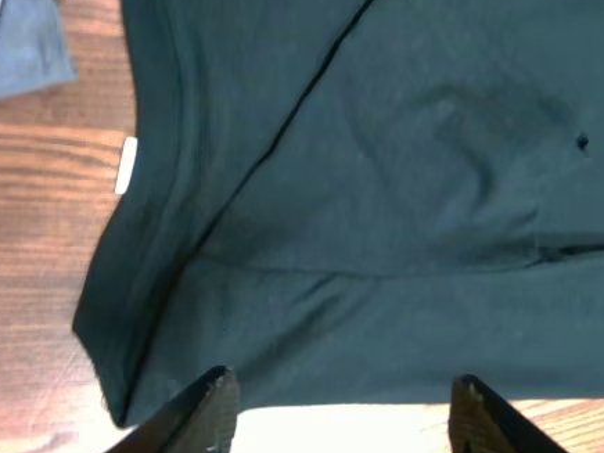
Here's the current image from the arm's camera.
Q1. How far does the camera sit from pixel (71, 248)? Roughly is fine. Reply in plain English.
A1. Looks like 23 centimetres.

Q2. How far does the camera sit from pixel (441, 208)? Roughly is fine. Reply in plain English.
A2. Looks like 26 centimetres.

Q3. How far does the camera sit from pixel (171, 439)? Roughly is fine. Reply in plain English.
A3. Looks like 6 centimetres.

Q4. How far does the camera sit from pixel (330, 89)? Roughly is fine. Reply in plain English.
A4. Looks like 23 centimetres.

